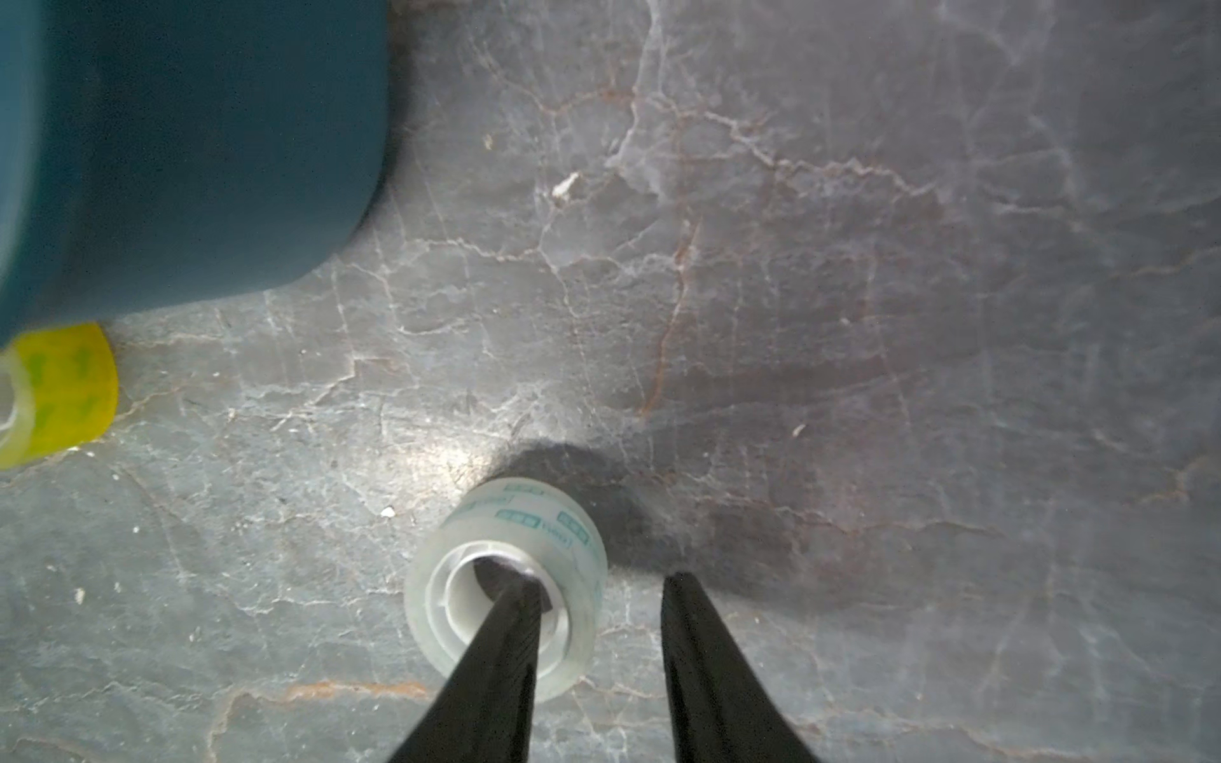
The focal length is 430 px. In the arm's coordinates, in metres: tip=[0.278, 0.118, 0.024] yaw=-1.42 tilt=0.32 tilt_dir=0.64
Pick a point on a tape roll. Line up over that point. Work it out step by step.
Tape roll: at (515, 531)
Going straight down, the gripper lands at: (606, 602)
Error right in the image ~ -0.020 m
Error up in the image ~ 0.017 m
Image right, in the arm's axes = (cos(yaw), sin(yaw)) = (cos(-1.42), sin(-1.42)) = (0.150, -0.989)
Image up, in the arm's axes = (-sin(yaw), cos(yaw)) = (0.989, 0.150)
Move = error right * image right + error up * image up = -0.020 * (0.150, -0.989) + 0.017 * (0.989, 0.150) = (0.014, 0.022) m
New position = tip + move = (0.278, 0.118) + (0.014, 0.022) = (0.292, 0.140) m
Length of the move = sqrt(0.014**2 + 0.022**2) = 0.026 m
Lined up before the move (within 0.02 m)? 0.026 >= 0.02, so no
